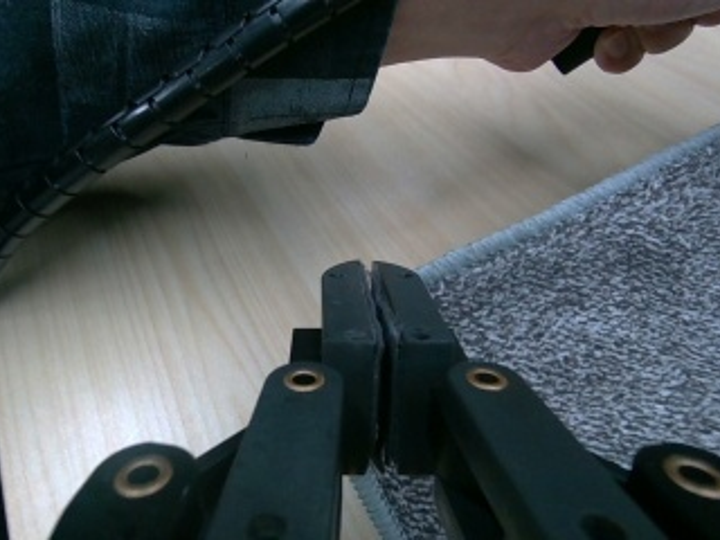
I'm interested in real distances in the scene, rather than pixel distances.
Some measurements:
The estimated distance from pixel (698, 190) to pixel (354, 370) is 21 cm.
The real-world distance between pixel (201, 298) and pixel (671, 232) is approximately 19 cm.
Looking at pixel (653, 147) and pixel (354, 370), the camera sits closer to pixel (354, 370).
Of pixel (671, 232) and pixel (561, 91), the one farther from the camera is pixel (561, 91).
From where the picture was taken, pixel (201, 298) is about 17 cm away.
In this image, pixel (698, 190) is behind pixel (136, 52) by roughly 8 cm.
